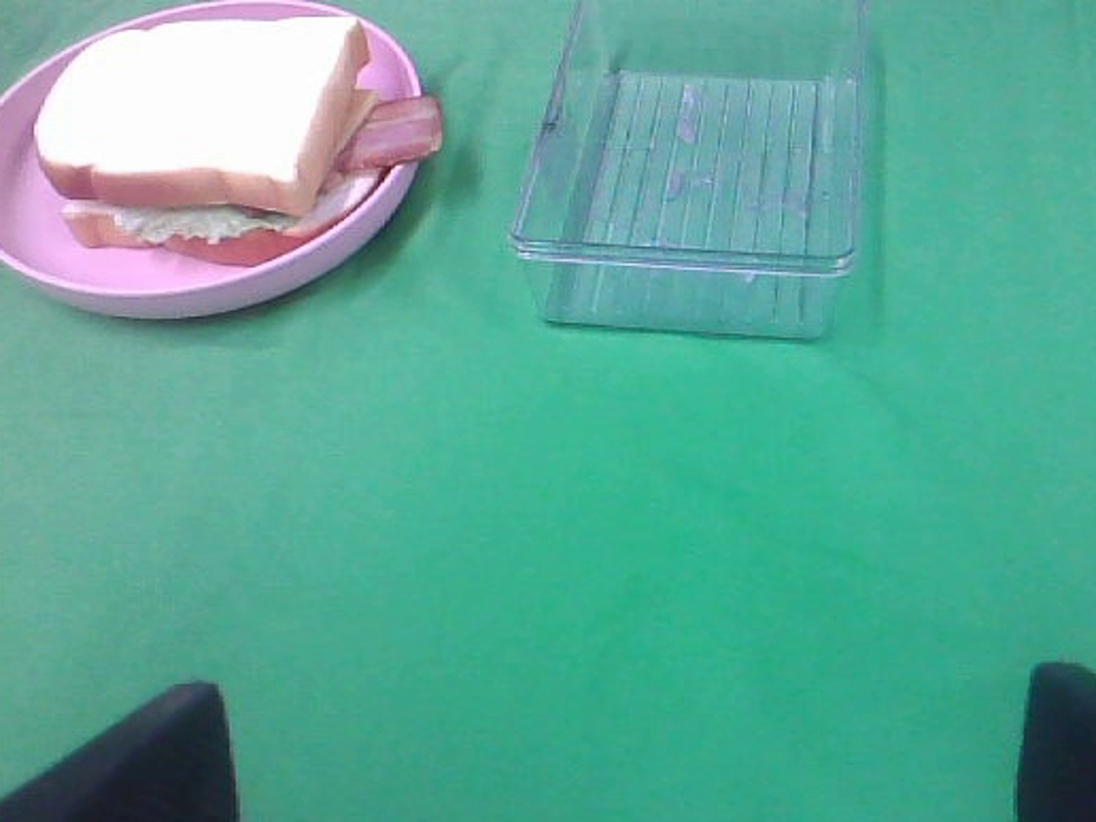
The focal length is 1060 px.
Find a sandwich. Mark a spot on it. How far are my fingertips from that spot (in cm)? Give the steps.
Where the fingertips would meet: at (618, 748), depth ≈ 12.0 cm
Sandwich: at (217, 139), depth ≈ 43.3 cm
Ahead = object depth - fingertip depth = 43.3 - 12.0 = 31.3 cm
Right of the fingertips ≈ -16.1 cm
Down from the fingertips ≈ -16.6 cm
Straight-line distance = √(ahead² + right² + down²) = √(31.3² + (-16.1)² + (-16.6)²) = 38.9 cm
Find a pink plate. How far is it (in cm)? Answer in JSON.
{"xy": [9, 200], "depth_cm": 47.4}
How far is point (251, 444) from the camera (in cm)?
40.5
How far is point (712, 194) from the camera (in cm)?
46.7
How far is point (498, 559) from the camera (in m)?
0.369
